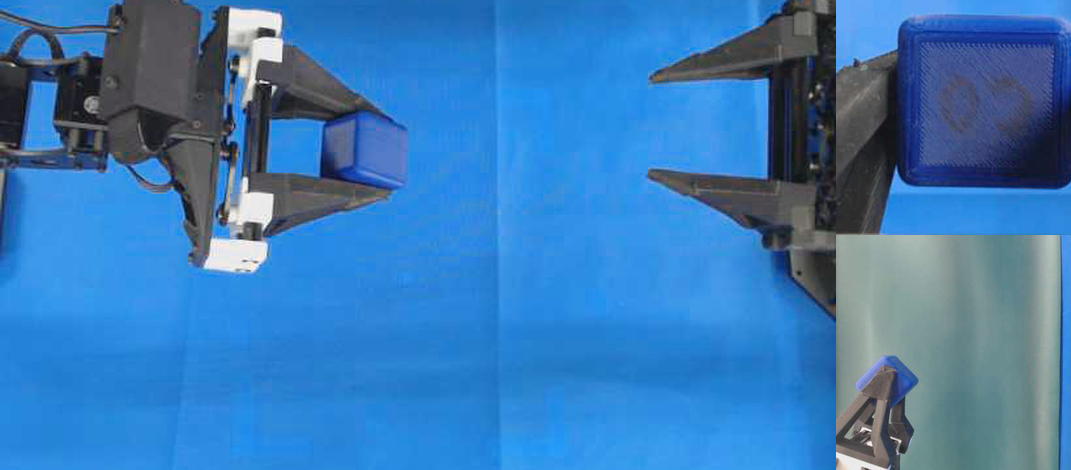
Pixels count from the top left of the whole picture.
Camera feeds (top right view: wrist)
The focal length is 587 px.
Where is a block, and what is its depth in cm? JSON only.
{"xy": [986, 101], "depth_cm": 13.7}
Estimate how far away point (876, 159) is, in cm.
13.9
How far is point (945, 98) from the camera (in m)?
0.137
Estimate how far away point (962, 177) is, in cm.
13.7
